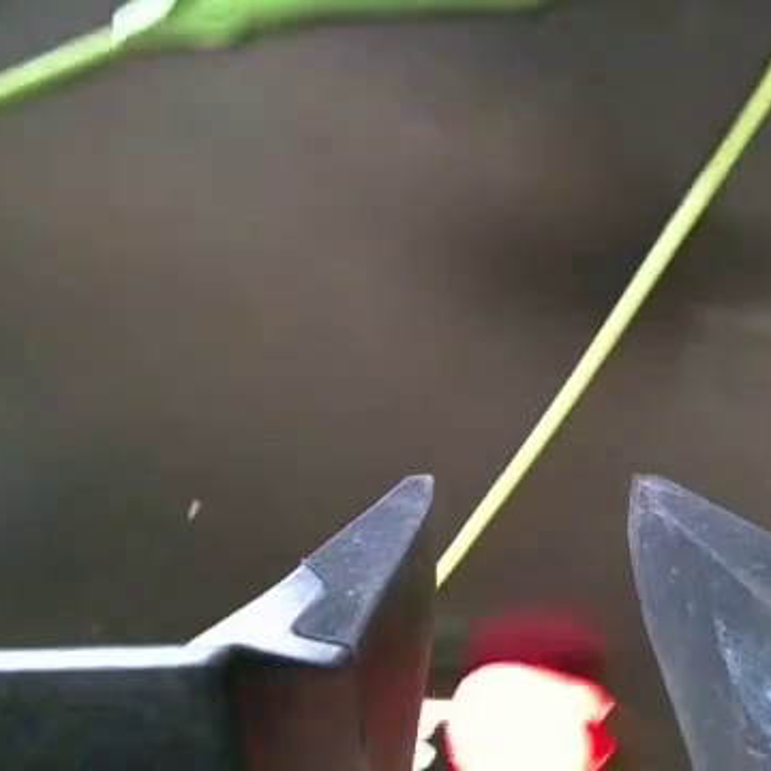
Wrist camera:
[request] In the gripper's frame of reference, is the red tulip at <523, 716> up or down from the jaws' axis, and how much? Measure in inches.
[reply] down by 4.1
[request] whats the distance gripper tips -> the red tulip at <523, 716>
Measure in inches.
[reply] 4.7
